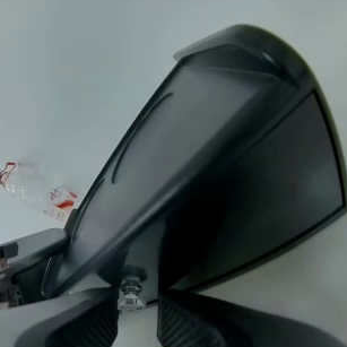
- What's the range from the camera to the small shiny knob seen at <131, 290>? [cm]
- The camera is 9 centimeters from the small shiny knob seen at <131, 290>.
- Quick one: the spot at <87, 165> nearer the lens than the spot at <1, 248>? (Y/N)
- N
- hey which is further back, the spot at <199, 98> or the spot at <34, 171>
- It's the spot at <34, 171>.
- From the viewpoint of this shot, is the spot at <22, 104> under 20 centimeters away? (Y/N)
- N
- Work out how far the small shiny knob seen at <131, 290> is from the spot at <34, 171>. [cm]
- Roughly 46 centimeters in a straight line.
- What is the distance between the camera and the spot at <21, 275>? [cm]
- Roughly 13 centimeters from the viewpoint.
